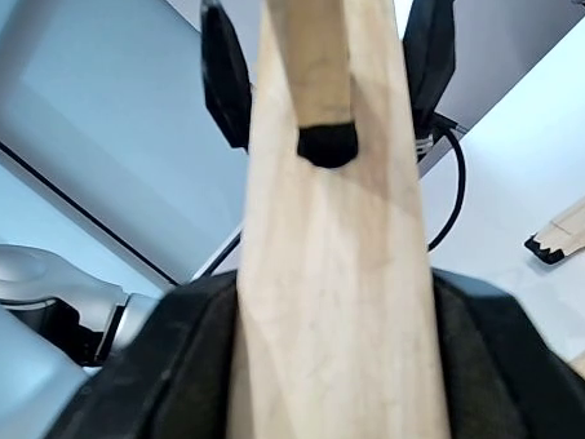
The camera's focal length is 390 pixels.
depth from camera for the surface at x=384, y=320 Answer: Approx. 0.074m
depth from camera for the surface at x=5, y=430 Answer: Approx. 0.186m
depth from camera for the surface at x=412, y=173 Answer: Approx. 0.092m
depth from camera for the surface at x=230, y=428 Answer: Approx. 0.070m
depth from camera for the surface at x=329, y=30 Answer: Approx. 0.074m
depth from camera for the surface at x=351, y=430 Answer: Approx. 0.064m
